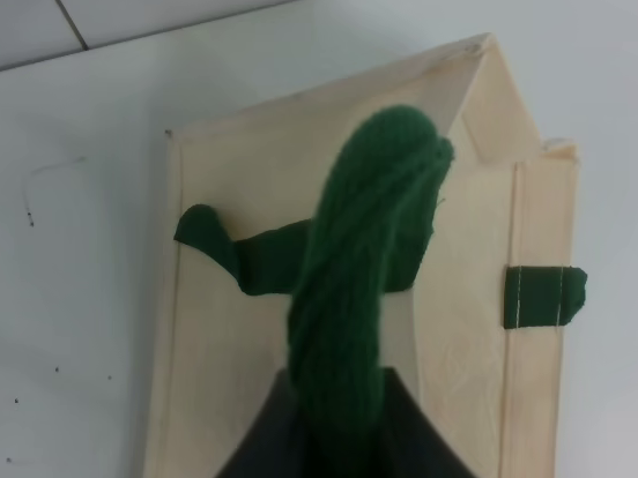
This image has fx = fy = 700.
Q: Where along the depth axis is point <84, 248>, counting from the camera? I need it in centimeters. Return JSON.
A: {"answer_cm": 47.4}
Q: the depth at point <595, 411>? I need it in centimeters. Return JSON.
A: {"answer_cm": 44.5}
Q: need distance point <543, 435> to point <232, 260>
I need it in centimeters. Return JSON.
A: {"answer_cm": 21.8}
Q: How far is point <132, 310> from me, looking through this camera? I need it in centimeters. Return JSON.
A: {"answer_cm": 46.5}
